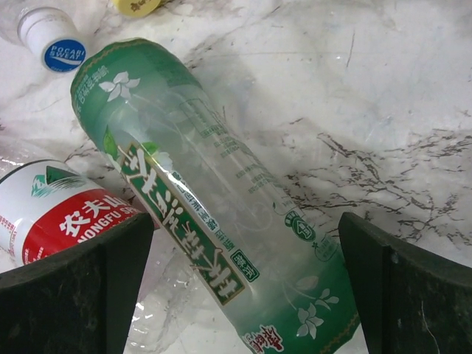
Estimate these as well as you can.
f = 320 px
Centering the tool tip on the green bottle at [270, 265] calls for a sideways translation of 11 millimetres right.
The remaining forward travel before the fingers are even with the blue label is 103 millimetres.
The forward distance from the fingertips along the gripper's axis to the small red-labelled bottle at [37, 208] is 18 millimetres.
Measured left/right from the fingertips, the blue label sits 110 millimetres left.
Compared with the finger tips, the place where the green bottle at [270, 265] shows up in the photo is lower.
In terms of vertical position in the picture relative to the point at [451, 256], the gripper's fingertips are further up.
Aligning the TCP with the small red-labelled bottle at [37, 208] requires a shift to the left.
